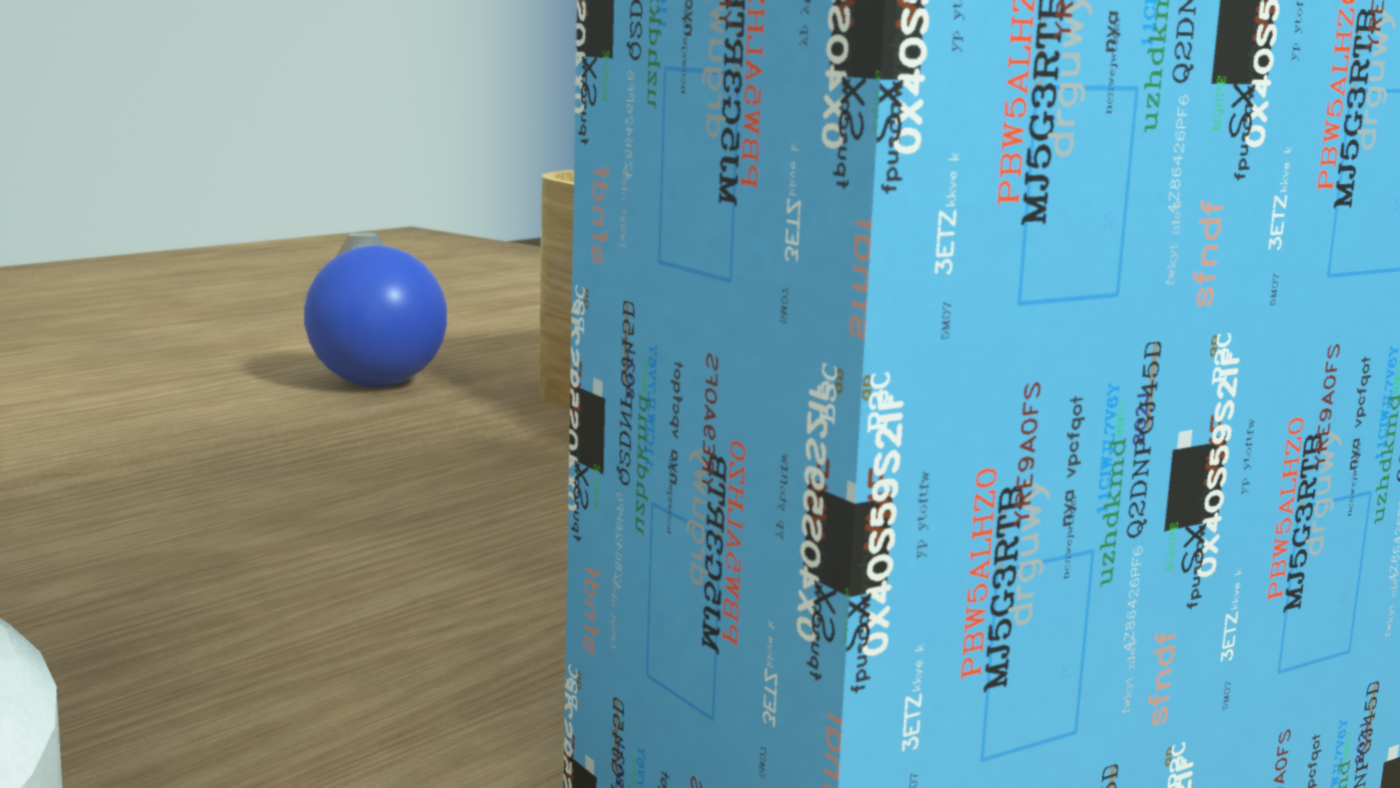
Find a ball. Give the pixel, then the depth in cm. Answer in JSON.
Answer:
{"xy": [375, 316], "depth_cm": 46.8}

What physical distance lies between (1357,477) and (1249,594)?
2.4 cm

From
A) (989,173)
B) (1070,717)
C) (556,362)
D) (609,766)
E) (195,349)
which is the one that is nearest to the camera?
(989,173)

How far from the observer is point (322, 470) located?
1.315 feet

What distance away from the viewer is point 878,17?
156 mm

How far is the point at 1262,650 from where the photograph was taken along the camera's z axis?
211 millimetres

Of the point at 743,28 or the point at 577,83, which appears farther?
the point at 577,83

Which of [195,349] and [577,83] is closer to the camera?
[577,83]

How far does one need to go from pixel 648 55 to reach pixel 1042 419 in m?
0.063

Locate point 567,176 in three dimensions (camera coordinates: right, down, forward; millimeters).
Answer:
(-40, -66, 490)

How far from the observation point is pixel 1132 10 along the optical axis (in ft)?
0.570

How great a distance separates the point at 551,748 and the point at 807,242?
0.381ft

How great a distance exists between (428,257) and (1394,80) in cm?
59.1

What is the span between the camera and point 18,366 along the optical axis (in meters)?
0.501

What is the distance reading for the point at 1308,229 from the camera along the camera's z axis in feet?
0.650

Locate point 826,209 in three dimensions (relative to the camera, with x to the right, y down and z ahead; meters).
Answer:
(0.013, -0.019, 0.166)

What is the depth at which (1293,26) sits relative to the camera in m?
0.189

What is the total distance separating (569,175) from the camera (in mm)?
491
